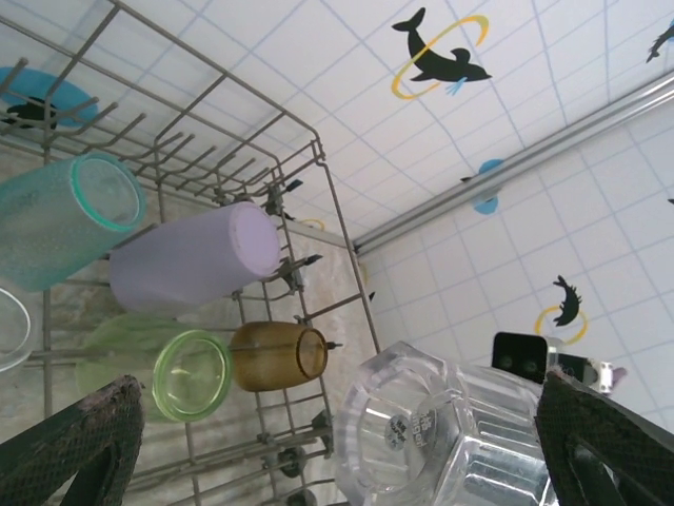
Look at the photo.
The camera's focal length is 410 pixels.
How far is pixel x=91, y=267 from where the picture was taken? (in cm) It's roughly 38.3 cm from the lens.
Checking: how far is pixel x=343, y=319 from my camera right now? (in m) It's 0.709 m away.
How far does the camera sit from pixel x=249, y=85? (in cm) It's 44.1 cm away.
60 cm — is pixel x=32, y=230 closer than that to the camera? Yep
